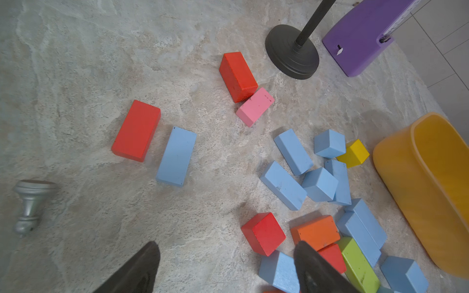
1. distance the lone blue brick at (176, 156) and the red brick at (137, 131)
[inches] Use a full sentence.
The real-world distance between the lone blue brick at (176, 156) and the red brick at (137, 131) is approximately 1.8 inches.
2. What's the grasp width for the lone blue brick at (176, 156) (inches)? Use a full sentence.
The real width of the lone blue brick at (176, 156) is roughly 1.1 inches.
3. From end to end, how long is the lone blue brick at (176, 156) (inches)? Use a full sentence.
Tip to tip, the lone blue brick at (176, 156) measures about 2.3 inches.
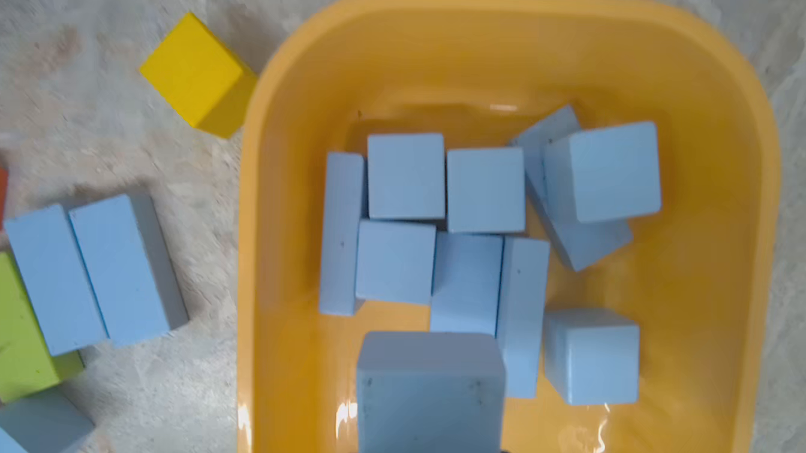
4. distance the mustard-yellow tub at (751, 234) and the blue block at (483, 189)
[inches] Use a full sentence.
The real-world distance between the mustard-yellow tub and the blue block is approximately 3.4 inches.
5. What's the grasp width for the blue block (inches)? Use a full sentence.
The real width of the blue block is roughly 1.2 inches.
